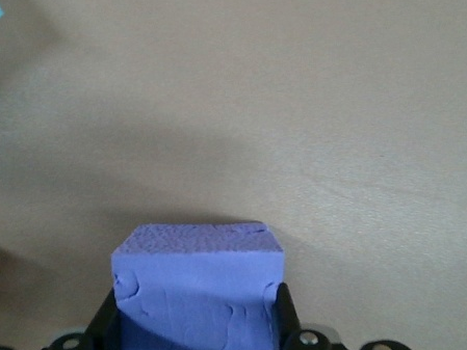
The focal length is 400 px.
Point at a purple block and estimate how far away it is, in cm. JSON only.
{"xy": [196, 286], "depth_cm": 13.7}
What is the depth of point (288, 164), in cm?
19.8
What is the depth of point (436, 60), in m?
0.20
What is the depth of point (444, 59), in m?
0.20
